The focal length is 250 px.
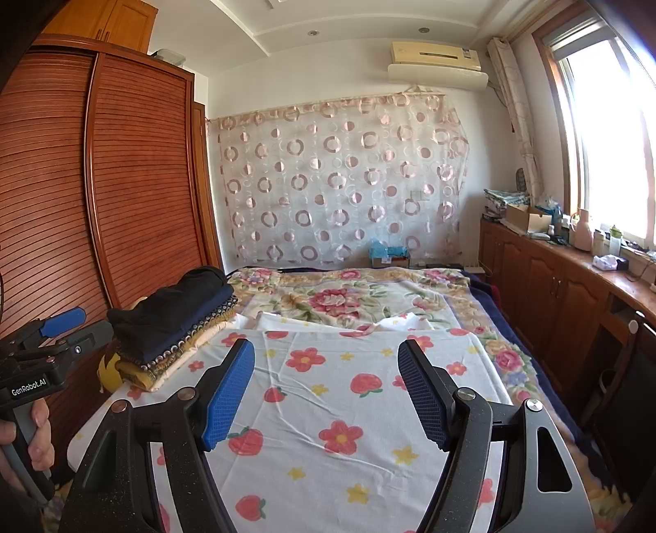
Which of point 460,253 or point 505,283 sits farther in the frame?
point 460,253

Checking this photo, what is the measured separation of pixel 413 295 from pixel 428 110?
1.534 metres

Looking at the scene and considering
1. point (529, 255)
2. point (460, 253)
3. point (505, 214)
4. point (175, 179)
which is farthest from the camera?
point (460, 253)

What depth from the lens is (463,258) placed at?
201.3 cm

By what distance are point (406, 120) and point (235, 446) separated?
7.168 ft

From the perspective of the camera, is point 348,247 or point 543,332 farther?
point 348,247

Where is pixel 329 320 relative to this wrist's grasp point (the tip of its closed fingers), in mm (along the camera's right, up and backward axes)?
(17, -137, -985)

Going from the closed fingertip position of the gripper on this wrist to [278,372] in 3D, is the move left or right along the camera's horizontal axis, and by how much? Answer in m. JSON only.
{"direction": "left", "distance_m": 0.096}

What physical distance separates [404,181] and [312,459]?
6.529 ft

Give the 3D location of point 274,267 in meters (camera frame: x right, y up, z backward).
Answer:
(-0.451, 0.116, -2.283)

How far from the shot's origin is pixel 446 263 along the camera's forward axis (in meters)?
2.032

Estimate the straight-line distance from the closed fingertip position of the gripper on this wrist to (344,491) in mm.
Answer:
275

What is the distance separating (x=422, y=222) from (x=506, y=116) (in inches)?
52.89

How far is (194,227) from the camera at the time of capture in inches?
46.27

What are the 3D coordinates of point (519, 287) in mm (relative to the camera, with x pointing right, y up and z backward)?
(1302, -45, -1364)

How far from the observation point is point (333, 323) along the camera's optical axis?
3.582ft

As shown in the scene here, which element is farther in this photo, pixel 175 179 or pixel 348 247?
pixel 348 247

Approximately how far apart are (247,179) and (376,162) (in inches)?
42.53

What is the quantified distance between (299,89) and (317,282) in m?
1.595

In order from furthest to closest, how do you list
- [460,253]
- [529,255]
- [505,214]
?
[460,253]
[505,214]
[529,255]

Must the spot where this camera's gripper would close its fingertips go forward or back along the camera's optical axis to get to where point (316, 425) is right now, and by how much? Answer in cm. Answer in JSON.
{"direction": "forward", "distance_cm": 24.4}

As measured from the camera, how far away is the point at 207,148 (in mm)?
1906

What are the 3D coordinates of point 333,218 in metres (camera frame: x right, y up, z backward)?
(0.067, 0.506, -2.061)

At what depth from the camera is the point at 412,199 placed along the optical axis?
1913 millimetres

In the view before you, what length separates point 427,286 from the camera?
131.7cm

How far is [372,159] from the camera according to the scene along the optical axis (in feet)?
6.053

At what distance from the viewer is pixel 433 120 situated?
163.3cm
